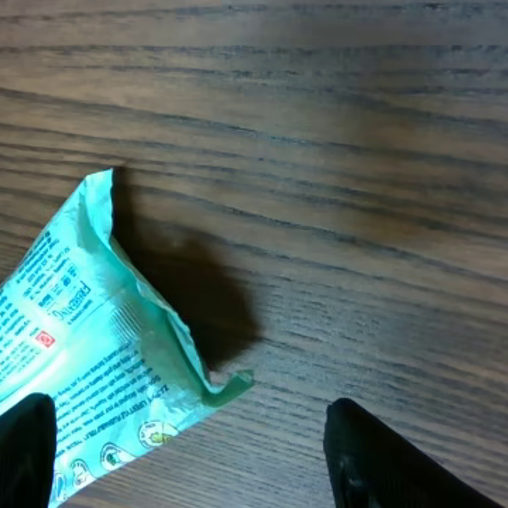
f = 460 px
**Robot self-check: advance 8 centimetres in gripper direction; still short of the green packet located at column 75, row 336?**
Nope.

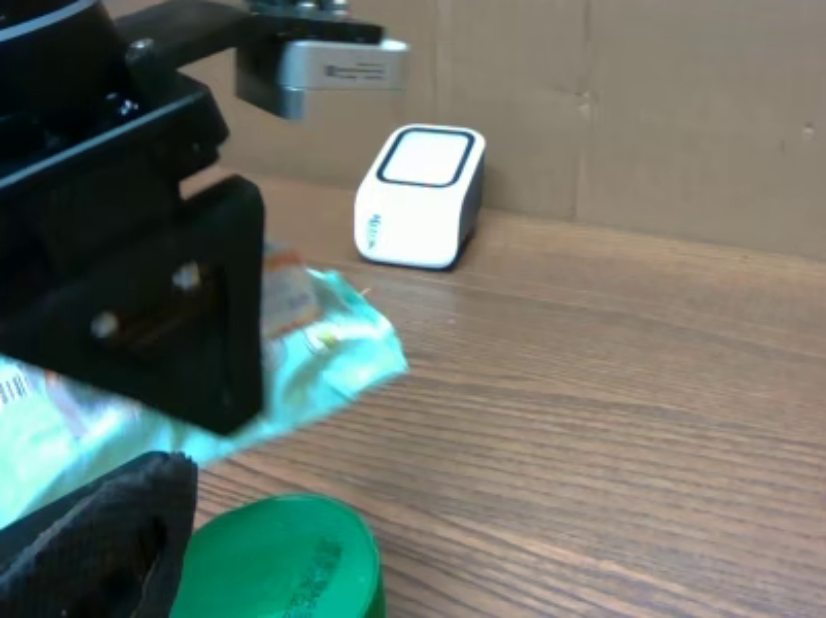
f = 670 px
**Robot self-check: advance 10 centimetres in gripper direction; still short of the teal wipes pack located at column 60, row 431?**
Nope.

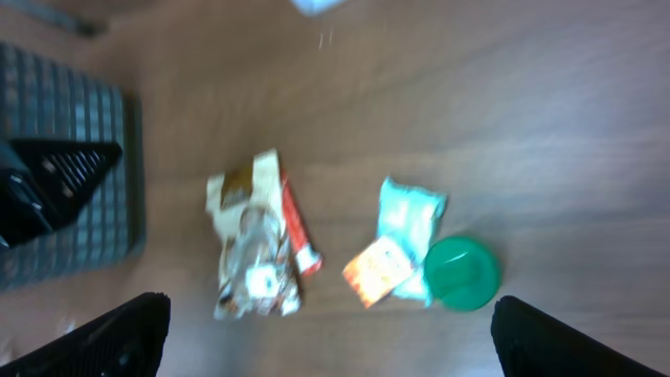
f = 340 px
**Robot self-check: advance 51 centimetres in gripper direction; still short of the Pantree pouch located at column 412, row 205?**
Nope.

